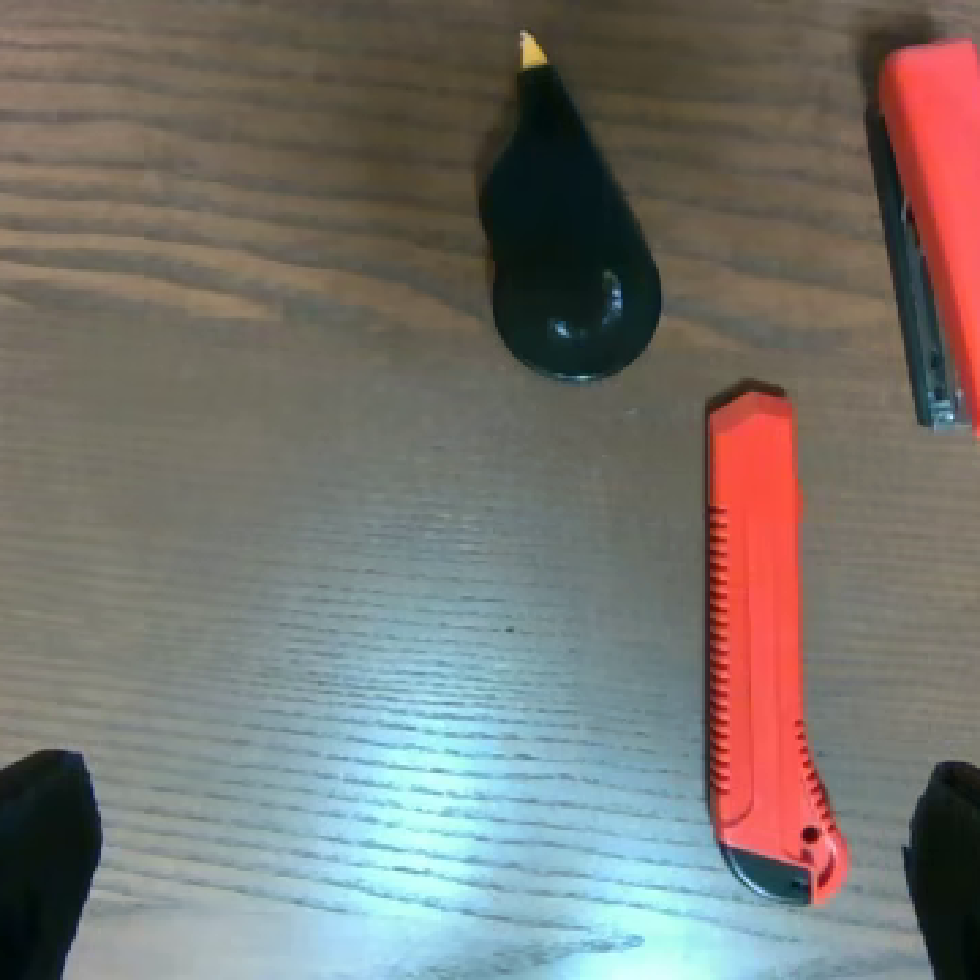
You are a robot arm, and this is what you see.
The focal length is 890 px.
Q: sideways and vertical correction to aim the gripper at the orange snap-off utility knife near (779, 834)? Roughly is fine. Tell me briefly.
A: I'd say 8 centimeters to the right and 13 centimeters down.
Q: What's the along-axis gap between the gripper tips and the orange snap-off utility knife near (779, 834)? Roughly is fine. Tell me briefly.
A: That'd be 11 centimeters.
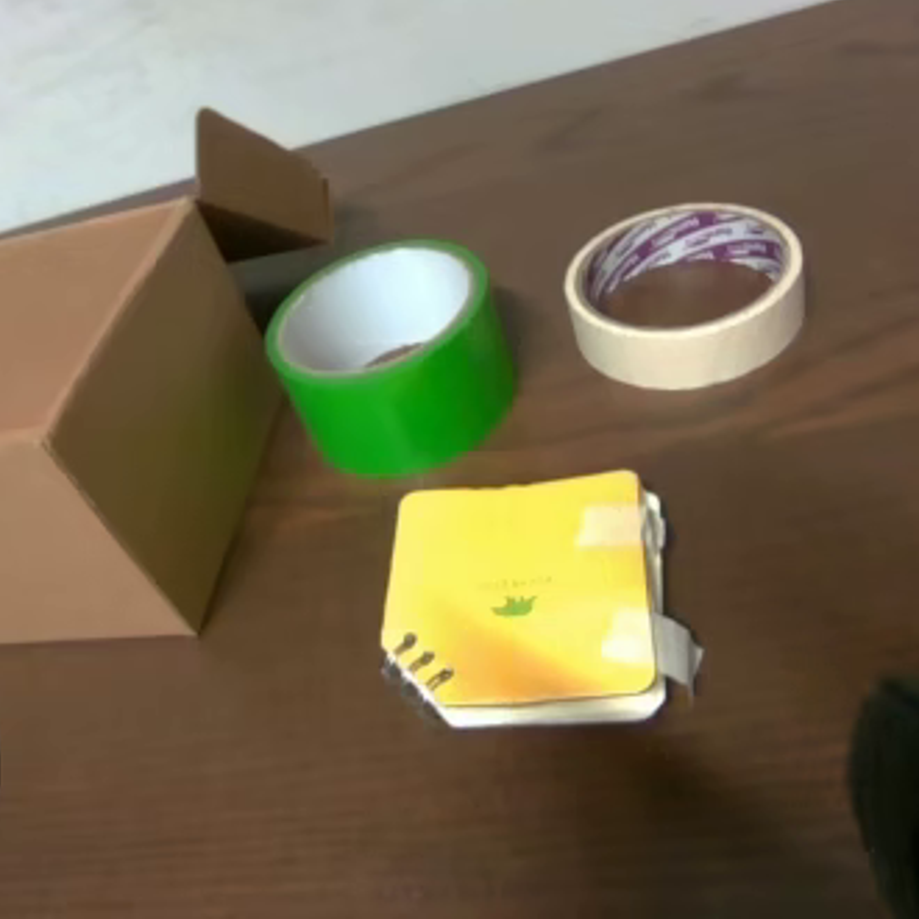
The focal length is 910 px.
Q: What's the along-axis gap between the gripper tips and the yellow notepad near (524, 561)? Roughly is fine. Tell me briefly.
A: That'd be 16 centimeters.
